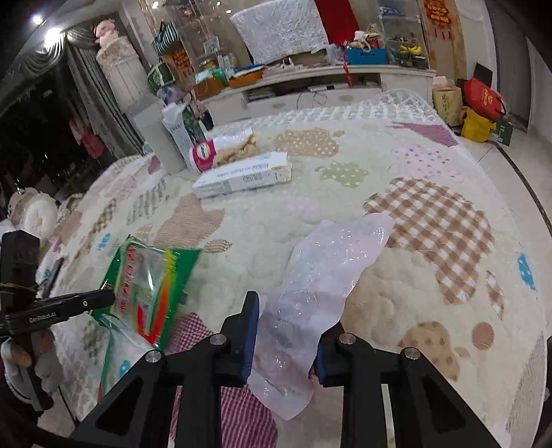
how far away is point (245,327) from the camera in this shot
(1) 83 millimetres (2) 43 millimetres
1
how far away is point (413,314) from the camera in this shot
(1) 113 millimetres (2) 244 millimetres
1
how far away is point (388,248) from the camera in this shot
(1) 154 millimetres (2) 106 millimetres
1
